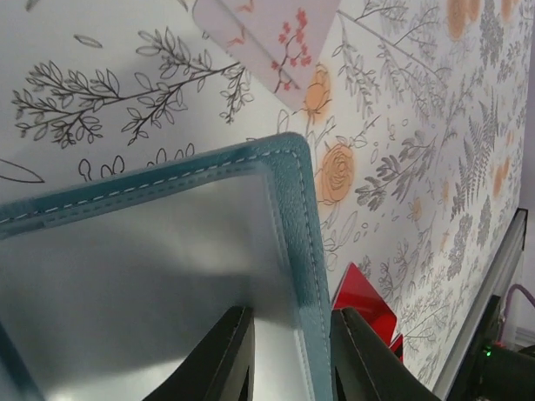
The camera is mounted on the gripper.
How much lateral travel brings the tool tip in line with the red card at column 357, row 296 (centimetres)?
right: 3.5 centimetres
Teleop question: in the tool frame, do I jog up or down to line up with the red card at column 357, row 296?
down
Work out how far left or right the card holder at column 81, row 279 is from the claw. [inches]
left: 2.0 inches
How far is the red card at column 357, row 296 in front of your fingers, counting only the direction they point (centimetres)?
8.7 centimetres
